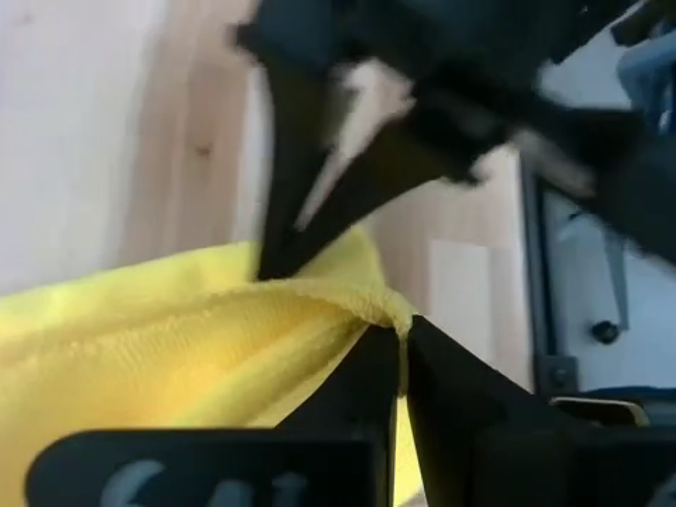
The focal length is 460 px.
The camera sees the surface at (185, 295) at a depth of 15.7 cm.
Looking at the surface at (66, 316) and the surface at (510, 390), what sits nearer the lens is the surface at (510, 390).
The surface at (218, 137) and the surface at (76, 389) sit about 10.7 cm from each other.
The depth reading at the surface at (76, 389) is 14.5 cm.
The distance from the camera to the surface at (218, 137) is 19.2 cm.
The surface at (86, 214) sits 16.8 cm from the camera.
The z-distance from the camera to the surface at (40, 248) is 16.0 cm.
